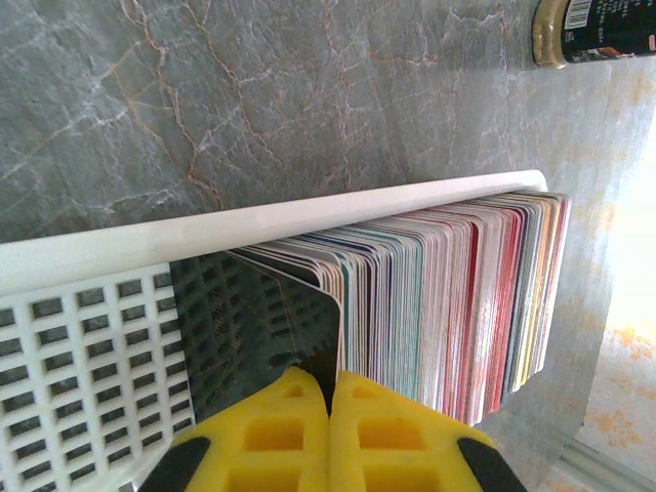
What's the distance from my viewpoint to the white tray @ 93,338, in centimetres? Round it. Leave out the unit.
11
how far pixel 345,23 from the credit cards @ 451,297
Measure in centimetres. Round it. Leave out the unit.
10
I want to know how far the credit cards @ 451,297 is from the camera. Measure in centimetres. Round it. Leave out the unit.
12
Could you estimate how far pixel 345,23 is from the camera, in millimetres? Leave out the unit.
137
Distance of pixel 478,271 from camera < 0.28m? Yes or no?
yes
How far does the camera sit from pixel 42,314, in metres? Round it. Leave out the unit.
0.10
